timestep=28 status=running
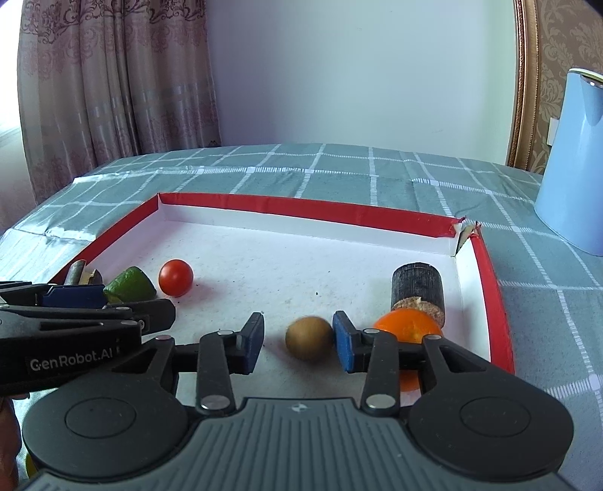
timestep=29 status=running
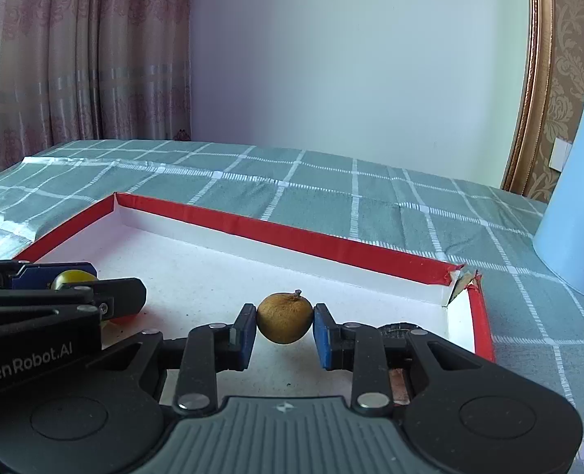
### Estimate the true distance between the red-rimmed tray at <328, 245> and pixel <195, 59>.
Approx. 120 cm.

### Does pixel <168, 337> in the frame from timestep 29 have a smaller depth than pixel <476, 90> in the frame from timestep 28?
Yes.

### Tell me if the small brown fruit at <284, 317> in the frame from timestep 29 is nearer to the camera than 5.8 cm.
No.

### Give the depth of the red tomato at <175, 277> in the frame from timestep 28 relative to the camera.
Approx. 19 cm.

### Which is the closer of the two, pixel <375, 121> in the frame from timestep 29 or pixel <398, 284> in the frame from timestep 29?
Pixel <398, 284> in the frame from timestep 29.

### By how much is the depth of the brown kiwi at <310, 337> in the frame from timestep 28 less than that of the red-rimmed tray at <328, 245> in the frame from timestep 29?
8 cm.

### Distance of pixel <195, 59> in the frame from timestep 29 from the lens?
Approx. 106 cm.

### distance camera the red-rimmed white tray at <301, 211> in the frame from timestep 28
Approx. 25 cm.

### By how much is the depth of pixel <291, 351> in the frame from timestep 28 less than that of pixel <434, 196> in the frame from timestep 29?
26 cm.

